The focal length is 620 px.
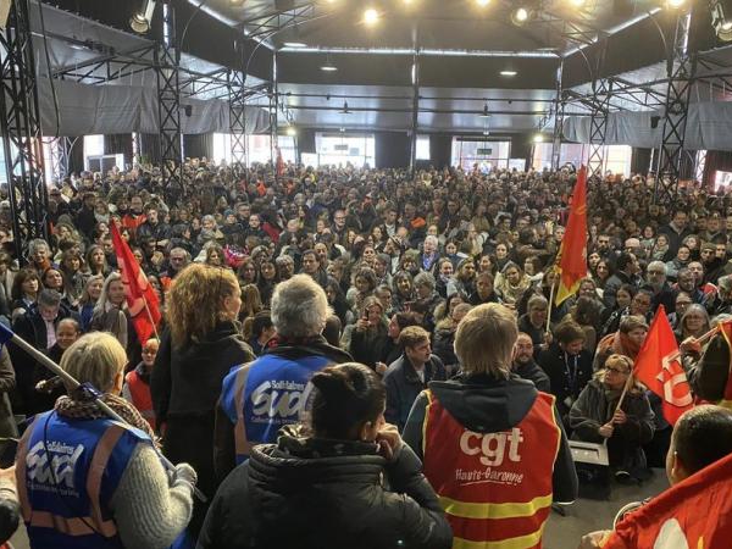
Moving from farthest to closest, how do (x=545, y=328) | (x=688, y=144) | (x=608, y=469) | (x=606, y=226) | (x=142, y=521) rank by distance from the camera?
(x=688, y=144) → (x=606, y=226) → (x=545, y=328) → (x=608, y=469) → (x=142, y=521)

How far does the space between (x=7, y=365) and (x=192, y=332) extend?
79.0 inches

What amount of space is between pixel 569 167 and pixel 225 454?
2673 centimetres

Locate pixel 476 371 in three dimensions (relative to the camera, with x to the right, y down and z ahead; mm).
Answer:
(378, 332, 2125)

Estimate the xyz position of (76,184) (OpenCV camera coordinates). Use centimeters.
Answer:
(-717, -222, 1565)

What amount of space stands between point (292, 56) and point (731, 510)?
96.6 feet

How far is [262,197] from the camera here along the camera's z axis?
54.1ft

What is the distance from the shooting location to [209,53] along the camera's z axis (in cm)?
2169

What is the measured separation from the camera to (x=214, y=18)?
2209 cm

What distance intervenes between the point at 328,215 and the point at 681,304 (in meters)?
8.40

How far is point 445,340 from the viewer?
521 centimetres

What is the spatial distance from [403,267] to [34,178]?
4.96m

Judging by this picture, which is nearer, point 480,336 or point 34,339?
point 480,336

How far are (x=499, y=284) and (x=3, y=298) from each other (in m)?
5.19

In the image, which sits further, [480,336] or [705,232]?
[705,232]

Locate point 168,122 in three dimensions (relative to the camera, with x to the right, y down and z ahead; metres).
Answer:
(-5.61, -4.33, 17.96)

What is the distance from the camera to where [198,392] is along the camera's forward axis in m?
2.76

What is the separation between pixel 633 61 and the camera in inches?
836

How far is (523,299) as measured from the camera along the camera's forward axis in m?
6.50

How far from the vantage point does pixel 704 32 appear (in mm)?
16751

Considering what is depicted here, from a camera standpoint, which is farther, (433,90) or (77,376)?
(433,90)

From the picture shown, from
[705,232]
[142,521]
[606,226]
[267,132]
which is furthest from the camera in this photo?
[267,132]

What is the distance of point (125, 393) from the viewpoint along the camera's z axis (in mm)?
3955
